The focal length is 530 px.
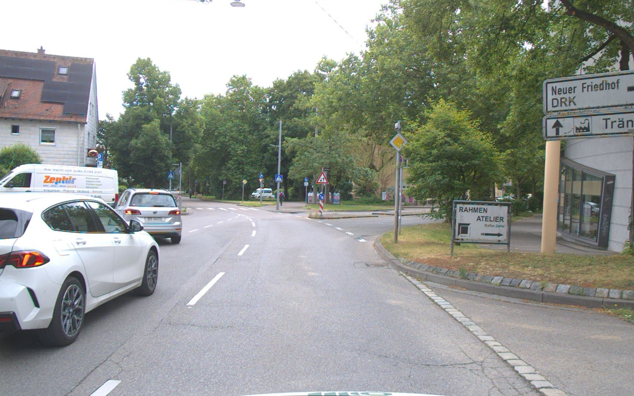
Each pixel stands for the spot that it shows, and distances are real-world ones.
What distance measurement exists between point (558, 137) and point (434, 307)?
3007mm

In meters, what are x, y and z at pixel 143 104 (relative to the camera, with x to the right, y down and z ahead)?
(-16.85, -8.13, 50.20)

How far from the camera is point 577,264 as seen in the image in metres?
9.01

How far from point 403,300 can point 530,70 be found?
7.19 meters

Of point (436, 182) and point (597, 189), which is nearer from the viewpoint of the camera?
point (436, 182)

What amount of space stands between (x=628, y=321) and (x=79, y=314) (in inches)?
246

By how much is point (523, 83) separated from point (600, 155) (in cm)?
844

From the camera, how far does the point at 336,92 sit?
86.0 ft

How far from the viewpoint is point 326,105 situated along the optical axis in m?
27.1

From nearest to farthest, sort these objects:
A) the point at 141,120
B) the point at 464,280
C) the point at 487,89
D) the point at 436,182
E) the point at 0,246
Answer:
the point at 0,246
the point at 464,280
the point at 487,89
the point at 436,182
the point at 141,120

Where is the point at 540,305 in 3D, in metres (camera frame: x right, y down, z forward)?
(3.04, 1.46, 7.41)

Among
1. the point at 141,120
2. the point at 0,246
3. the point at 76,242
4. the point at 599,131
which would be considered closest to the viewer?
the point at 0,246

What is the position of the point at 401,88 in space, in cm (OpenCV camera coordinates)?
(375, -480, 2526)

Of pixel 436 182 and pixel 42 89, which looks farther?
pixel 42 89

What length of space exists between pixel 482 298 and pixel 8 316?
609cm

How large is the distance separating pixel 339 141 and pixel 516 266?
143 ft

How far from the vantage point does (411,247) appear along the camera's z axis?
14.0 metres

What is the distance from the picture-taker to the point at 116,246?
646cm

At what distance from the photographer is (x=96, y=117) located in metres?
50.1

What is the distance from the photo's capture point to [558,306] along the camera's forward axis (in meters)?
7.29

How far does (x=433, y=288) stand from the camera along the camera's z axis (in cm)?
875

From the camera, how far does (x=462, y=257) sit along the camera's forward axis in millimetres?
10743

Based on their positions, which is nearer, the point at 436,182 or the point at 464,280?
the point at 464,280
